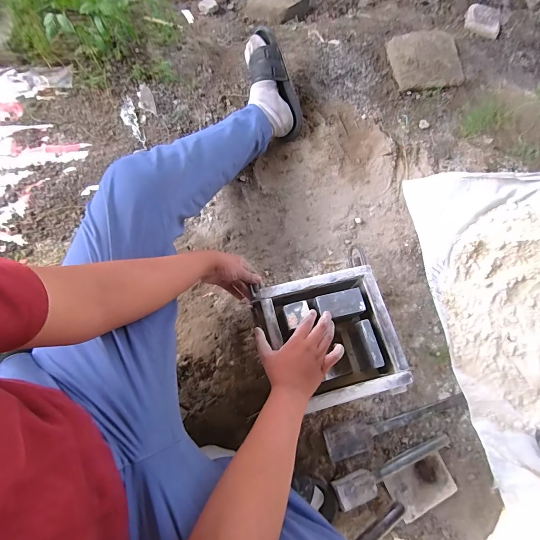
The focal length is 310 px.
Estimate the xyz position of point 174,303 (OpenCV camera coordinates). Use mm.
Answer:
(-162, 56, 532)

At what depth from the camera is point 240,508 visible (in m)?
0.303

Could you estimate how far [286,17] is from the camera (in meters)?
1.217

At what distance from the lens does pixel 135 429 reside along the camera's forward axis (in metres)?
0.384

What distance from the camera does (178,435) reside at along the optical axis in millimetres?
422

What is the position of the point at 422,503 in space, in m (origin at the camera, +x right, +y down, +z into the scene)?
(0.304, 0.465, 0.626)

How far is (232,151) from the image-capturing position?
2.378ft

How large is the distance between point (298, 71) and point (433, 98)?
41.1 cm

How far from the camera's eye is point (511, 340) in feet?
2.373

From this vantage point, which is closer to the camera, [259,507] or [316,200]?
[259,507]

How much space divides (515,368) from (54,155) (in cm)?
123.5

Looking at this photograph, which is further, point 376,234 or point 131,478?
point 376,234

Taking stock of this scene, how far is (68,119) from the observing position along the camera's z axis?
854 mm

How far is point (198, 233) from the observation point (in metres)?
0.809

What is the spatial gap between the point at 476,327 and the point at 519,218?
32.0 cm

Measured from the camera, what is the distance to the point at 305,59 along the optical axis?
38.92 inches

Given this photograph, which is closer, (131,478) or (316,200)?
(131,478)

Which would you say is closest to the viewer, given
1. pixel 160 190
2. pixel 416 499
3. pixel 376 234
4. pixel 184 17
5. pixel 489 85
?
pixel 160 190

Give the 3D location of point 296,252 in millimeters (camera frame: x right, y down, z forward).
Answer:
(67, -45, 800)

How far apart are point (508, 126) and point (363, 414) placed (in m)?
0.918

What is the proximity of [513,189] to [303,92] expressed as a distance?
637mm

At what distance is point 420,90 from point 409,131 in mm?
139

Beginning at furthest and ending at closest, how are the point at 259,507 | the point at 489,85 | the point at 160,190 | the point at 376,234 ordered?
the point at 489,85
the point at 376,234
the point at 160,190
the point at 259,507
